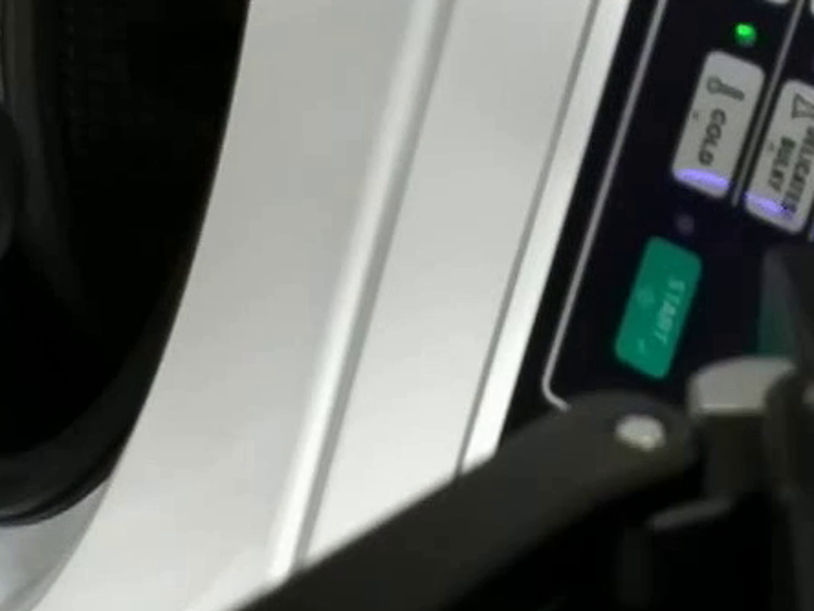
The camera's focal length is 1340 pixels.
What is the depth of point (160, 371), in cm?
34.4
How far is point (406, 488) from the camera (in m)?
0.276
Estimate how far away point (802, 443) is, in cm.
12.0
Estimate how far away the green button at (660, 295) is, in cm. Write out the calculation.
Actual span ~ 2.4 cm
Edge pixels: (638, 371), (676, 245)
Apparent span = sqrt((676 - 638)**2 + (371 - 245)**2) = 132 px
Depth = focal length * actual span / apparent span = 1340 * 2.4 / 132 = 24.4 cm
